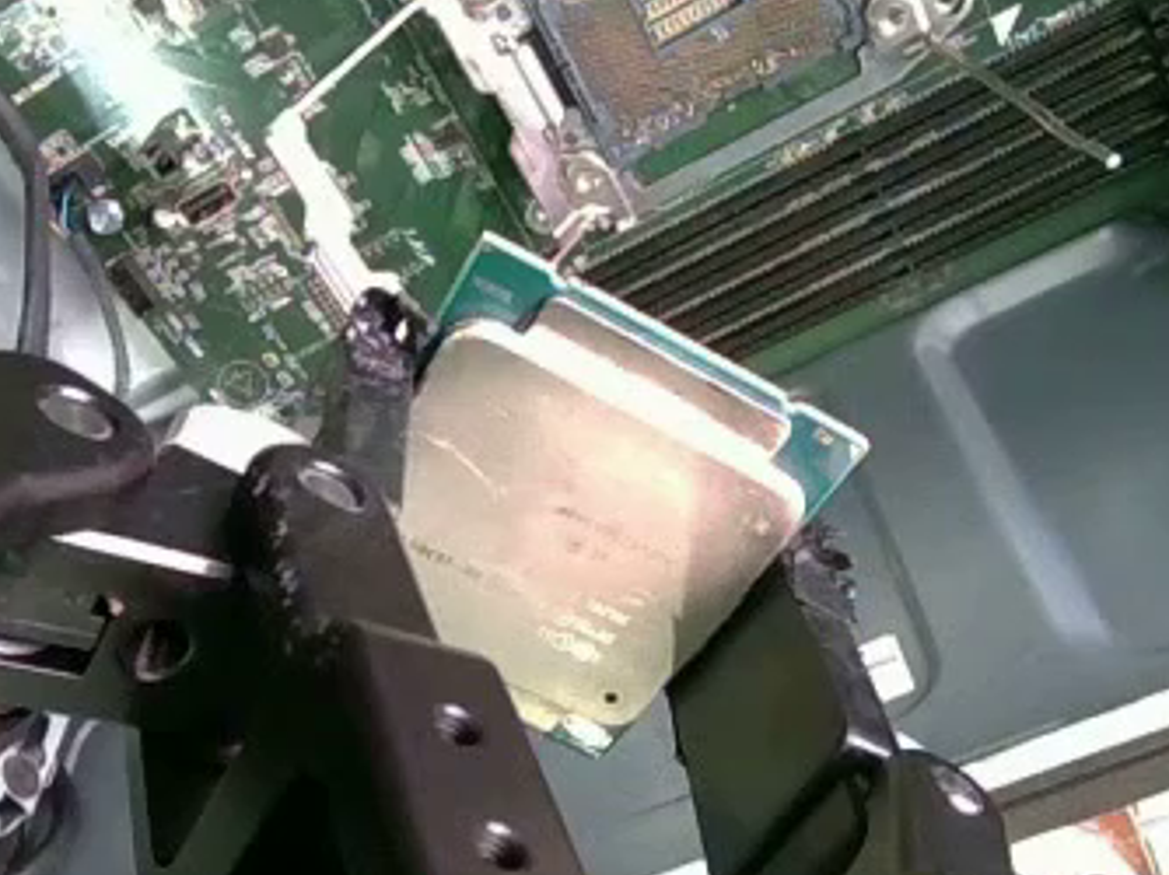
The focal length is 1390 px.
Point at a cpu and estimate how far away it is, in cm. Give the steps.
Position in the image: (589, 540)
Opposite edges: (412, 421), (736, 602)
Span in pixels = sqrt((736 - 412)^2 + (602 - 421)^2) = 371 px
Real span: about 4.0 cm
Depth = focal length * real span / span in pixels = 1390 * 4.0 / 371 = 15.0 cm
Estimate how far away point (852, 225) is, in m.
0.310
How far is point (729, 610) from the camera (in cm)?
15.0
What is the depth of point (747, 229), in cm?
31.1
